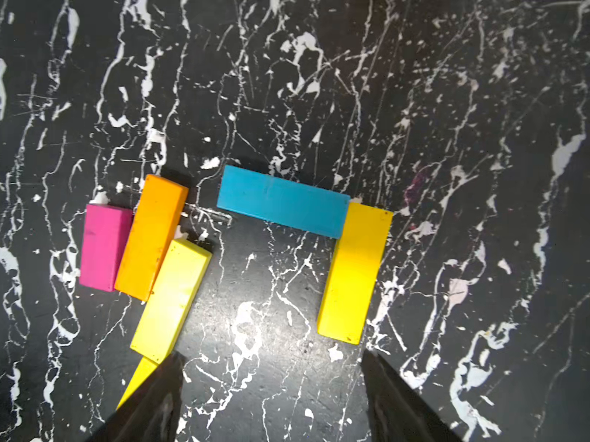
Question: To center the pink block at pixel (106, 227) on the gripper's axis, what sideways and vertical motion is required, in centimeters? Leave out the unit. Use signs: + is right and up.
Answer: [-12.9, 0.2]

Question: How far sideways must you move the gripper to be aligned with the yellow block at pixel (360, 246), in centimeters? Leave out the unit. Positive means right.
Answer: 5.6

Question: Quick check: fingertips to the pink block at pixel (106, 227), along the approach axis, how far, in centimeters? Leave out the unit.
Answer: 10.3

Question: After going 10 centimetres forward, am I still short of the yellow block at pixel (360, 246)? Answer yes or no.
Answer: No.

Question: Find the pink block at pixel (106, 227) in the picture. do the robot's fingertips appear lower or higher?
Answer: Lower.

